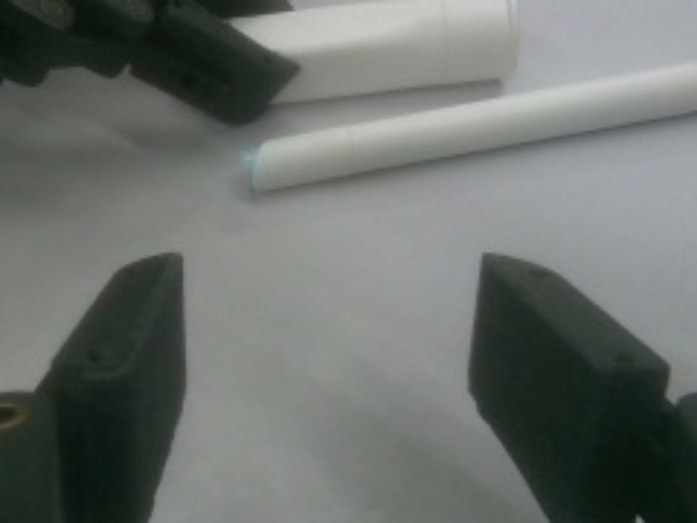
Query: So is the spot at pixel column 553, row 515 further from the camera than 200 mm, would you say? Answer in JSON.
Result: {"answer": false}
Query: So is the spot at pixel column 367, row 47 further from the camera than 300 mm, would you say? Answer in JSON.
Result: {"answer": false}
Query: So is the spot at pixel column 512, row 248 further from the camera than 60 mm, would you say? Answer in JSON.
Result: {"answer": true}
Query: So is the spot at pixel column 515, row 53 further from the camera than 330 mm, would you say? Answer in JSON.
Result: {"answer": false}
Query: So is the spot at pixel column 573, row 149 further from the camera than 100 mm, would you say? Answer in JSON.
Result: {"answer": true}
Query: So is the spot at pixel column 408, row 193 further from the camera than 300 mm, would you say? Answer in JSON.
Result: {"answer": false}
